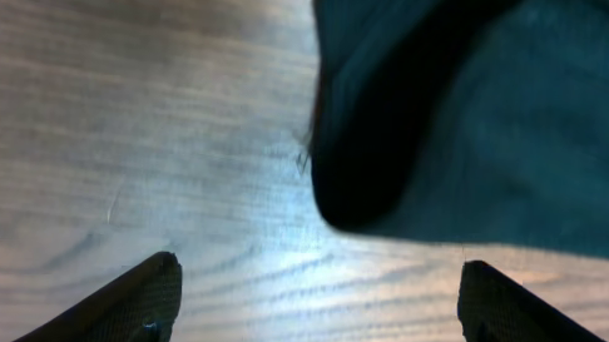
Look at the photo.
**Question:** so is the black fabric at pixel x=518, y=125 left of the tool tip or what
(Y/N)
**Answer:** N

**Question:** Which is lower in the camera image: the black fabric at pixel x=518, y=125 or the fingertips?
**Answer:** the fingertips

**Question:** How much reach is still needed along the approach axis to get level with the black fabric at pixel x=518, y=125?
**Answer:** 0.072 m

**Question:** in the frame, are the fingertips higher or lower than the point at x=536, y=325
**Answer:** higher

